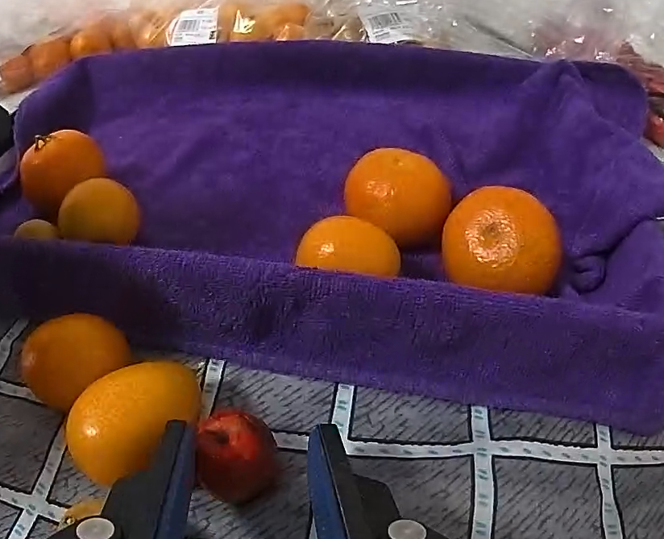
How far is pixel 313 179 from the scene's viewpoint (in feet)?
0.742

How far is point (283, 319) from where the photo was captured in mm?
141

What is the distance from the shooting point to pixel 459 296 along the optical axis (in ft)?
0.421

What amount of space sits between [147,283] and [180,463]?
0.065 meters

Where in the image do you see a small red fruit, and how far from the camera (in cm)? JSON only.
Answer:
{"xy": [238, 454], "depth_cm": 11.5}

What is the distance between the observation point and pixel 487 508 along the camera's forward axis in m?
0.118

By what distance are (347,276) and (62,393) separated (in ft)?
0.294

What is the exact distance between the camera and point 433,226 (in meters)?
0.178

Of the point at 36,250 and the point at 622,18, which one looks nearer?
the point at 36,250

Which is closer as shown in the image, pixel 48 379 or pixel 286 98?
pixel 48 379

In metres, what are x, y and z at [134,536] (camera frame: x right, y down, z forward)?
(-0.032, 0.045, 0.070)

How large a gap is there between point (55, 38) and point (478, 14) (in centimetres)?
35.8

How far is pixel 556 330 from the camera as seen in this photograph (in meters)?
0.126

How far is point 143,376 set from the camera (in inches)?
4.86

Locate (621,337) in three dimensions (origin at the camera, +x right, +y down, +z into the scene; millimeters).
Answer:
(82, 17, 122)

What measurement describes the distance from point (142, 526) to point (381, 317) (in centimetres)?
8.3

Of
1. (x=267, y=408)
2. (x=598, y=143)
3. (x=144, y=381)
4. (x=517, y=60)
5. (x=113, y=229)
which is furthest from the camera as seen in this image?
(x=517, y=60)

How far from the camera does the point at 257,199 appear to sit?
21.6 cm
